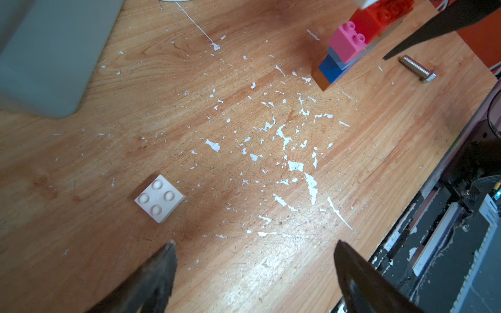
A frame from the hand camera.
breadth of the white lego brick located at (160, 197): 3.4 centimeters
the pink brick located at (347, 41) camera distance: 18.5 centimeters
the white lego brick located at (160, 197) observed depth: 17.4 centimeters
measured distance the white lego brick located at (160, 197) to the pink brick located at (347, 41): 24.4 centimeters
